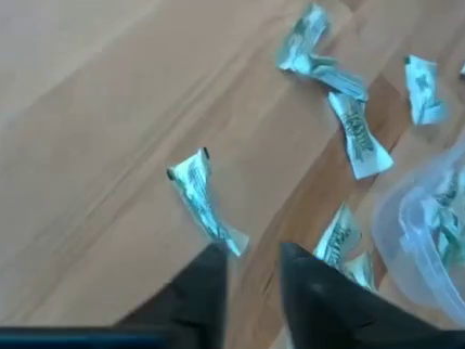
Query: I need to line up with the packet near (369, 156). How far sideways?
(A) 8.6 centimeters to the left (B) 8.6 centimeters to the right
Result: B
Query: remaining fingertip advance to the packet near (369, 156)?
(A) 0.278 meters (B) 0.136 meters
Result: B
